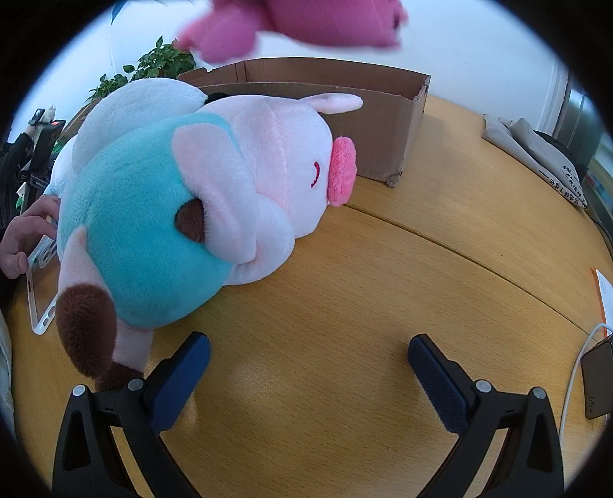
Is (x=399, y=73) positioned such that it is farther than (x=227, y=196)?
Yes

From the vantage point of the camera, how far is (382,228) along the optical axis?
15.9 centimetres

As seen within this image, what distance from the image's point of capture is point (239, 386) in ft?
0.322

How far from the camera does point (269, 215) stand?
92mm

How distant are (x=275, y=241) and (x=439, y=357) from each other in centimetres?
8.4

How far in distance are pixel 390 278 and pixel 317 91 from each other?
148 millimetres

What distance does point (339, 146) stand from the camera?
0.108 m

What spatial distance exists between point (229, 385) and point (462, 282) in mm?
151

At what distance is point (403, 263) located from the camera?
0.141 meters

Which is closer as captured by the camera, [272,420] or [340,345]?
[272,420]

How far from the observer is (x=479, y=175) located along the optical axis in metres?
0.224

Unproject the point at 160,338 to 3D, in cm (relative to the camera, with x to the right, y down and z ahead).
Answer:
(-8.4, 4.2, 11.0)

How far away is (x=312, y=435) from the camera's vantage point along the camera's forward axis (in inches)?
3.34

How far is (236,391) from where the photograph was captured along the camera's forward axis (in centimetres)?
9.6

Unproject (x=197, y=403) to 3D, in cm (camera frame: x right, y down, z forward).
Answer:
(-5.4, 6.8, 9.1)

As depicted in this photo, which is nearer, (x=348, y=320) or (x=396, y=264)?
(x=348, y=320)

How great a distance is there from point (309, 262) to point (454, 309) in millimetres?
94

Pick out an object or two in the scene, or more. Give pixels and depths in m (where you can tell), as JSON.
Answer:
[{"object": "pink-and-teal pig plush", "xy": [199, 199], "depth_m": 0.069}, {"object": "white-cased phone", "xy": [38, 283]}, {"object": "potted plant", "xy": [153, 65]}, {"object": "charger block", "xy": [597, 379]}, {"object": "cardboard box", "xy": [367, 126], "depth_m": 0.156}, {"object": "blurred magenta plush", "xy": [306, 22]}]
